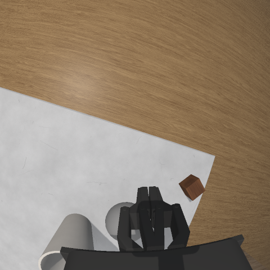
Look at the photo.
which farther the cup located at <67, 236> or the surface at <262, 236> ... the surface at <262, 236>
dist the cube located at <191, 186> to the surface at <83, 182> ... 18 centimeters
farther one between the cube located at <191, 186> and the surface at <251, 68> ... the surface at <251, 68>
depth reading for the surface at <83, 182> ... 25 centimeters
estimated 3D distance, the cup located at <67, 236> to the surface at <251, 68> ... 175 centimeters
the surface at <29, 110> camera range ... 23 centimeters
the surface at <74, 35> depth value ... 97 centimeters
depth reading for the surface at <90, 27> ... 99 centimeters
